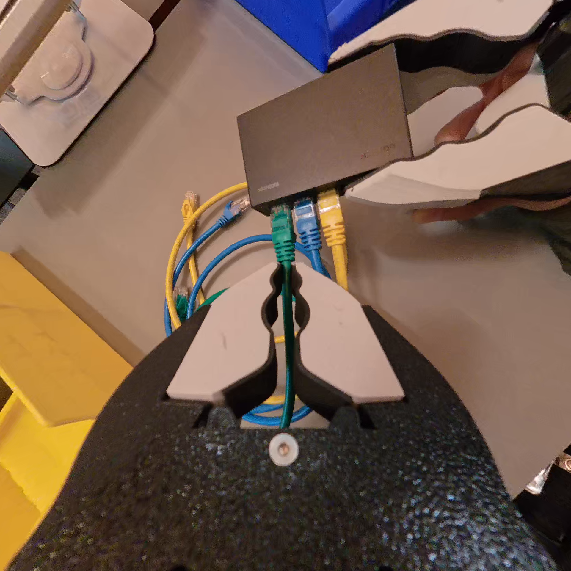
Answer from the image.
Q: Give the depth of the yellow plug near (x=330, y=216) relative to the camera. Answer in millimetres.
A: 126 millimetres
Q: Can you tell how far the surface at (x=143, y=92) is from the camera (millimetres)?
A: 290 millimetres
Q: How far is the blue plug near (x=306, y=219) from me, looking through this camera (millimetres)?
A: 131 millimetres
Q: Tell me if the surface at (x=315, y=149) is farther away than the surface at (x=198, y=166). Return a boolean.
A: false
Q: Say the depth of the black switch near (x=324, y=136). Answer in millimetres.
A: 118 millimetres
